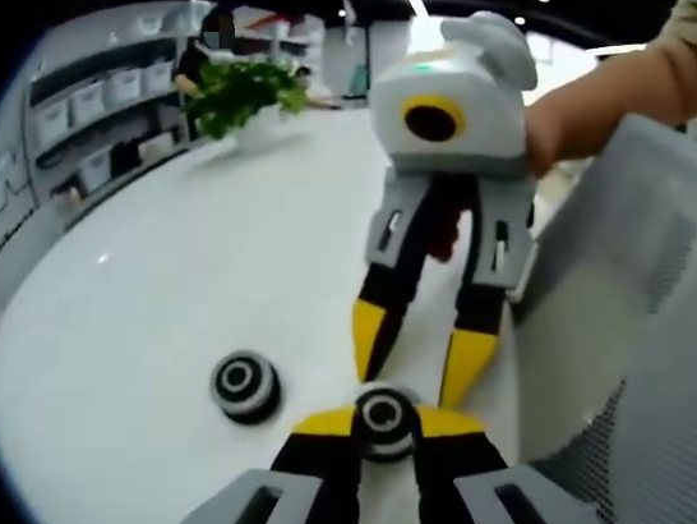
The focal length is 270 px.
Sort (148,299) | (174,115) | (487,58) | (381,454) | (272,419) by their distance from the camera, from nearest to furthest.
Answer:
1. (487,58)
2. (381,454)
3. (272,419)
4. (148,299)
5. (174,115)

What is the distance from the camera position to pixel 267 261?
10.37 inches

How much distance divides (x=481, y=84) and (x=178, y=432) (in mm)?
246

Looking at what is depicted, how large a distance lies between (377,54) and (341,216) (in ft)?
16.536

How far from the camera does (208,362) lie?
0.171 metres

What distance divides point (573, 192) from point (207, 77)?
86.4 centimetres

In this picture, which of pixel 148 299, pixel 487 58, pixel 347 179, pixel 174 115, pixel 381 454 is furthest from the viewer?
pixel 174 115

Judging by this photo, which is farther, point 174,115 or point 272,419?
point 174,115

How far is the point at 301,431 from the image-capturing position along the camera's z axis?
7.9 centimetres

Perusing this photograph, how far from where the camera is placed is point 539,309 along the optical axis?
187mm

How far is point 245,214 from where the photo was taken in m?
0.361

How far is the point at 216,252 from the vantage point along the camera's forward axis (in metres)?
0.288

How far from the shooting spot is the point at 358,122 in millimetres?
985

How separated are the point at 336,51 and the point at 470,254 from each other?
514.9cm

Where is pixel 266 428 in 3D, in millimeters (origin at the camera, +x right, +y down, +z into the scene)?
(-51, 95, 132)

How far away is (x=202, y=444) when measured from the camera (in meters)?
0.121

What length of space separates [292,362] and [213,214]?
0.304 metres

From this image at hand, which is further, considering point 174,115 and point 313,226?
point 174,115

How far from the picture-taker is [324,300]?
21.3 centimetres

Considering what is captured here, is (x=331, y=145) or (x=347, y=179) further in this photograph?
(x=331, y=145)

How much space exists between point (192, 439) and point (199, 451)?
0.035 ft

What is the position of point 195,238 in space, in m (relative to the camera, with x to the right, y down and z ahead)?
(-0.206, -0.034, 0.323)

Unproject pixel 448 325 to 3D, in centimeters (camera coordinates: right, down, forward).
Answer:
(7.2, 4.5, 18.1)
